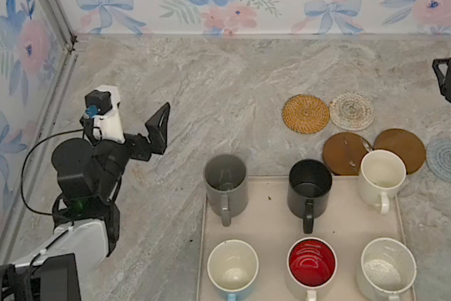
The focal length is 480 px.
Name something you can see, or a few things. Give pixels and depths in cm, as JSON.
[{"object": "white mug", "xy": [387, 266], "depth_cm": 85.2}, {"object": "grey mug", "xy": [225, 175], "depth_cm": 87.8}, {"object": "beige serving tray", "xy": [349, 223], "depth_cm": 92.5}, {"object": "red inside white mug", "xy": [312, 261], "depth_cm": 85.3}, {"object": "white mug blue handle", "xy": [232, 266], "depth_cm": 84.7}]
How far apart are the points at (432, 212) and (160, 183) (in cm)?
54.9
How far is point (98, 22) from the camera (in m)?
1.231
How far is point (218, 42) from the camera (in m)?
1.228
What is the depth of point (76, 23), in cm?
123.3
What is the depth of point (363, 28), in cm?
125.2
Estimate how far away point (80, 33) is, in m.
1.255
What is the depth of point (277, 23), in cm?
123.3
